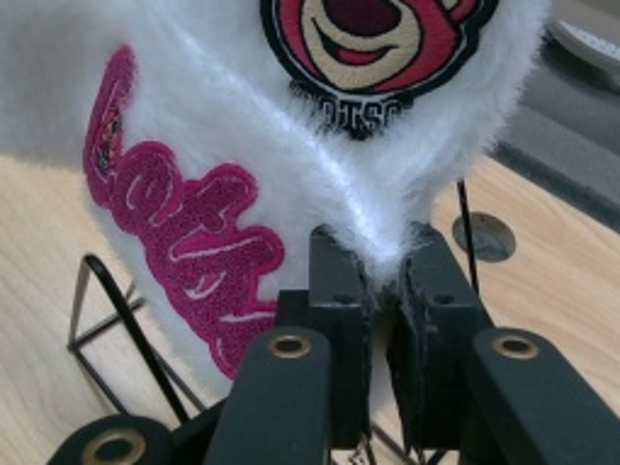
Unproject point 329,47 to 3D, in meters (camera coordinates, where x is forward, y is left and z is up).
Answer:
(0.092, -0.003, 0.032)

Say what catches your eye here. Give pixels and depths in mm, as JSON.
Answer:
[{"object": "pink lettering", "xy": [183, 239], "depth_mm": 118}]

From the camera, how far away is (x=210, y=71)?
9.7 centimetres

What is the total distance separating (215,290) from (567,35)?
179.9cm

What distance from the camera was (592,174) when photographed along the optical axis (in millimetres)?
1343

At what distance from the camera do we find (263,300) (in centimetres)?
11.4

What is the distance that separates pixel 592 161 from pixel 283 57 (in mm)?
1491

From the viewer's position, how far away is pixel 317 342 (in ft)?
0.231

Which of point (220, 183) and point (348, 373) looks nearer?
point (348, 373)

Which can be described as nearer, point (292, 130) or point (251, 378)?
point (251, 378)

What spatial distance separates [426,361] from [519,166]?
1380mm

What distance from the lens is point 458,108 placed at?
0.089 metres

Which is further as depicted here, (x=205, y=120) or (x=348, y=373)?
(x=205, y=120)

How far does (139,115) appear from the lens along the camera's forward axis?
0.110m

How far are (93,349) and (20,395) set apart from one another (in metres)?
0.043

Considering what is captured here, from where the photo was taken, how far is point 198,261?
0.388 feet

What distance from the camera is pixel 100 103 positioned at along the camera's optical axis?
0.120 metres

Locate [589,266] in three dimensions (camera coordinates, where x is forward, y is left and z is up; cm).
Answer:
(38.6, -20.8, -2.5)
